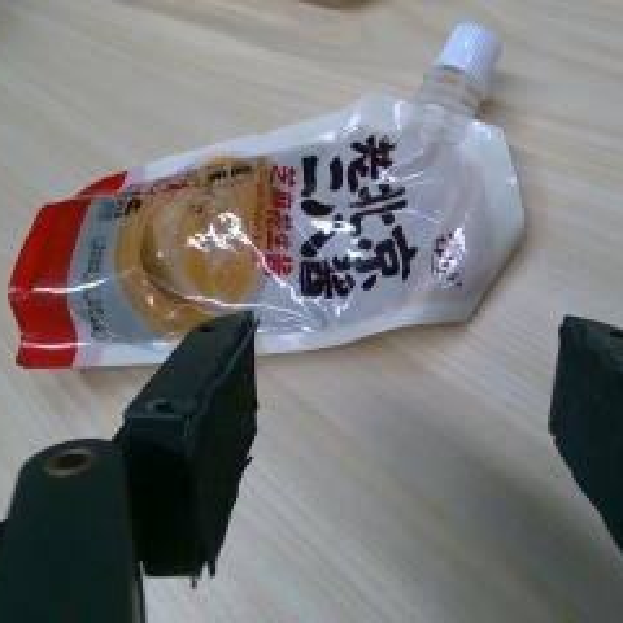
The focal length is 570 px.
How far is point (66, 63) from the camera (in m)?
0.298
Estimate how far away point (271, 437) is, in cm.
15.9
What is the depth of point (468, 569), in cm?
12.7
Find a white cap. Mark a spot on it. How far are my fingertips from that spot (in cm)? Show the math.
Where the fingertips would meet: pixel (394, 344), depth: about 11.2 cm
White cap: pixel (471, 53), depth: about 17.3 cm
Forward = object depth - fingertip depth = 17.3 - 11.2 = 6.1 cm
Right of the fingertips: about 2.9 cm
Down from the fingertips: about -8.6 cm
Straight-line distance = sqrt(forward^2 + right^2 + down^2) = sqrt(6.1^2 + 2.9^2 + (-8.6)^2) = 10.9 cm
